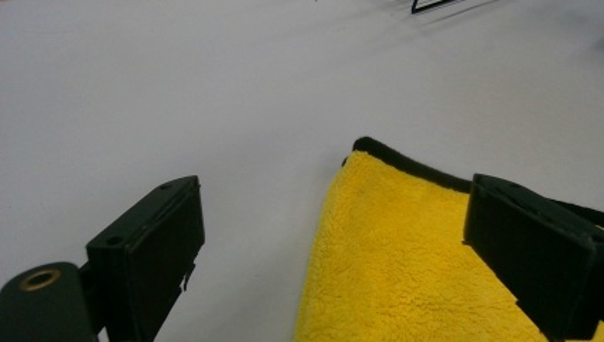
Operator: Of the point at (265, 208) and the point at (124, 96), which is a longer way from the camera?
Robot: point at (124, 96)
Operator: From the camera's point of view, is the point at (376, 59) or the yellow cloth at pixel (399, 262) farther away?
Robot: point at (376, 59)
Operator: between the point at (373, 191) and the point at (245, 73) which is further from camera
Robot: point at (245, 73)
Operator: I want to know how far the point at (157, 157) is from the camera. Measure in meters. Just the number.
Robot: 0.190
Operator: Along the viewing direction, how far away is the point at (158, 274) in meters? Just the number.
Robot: 0.070
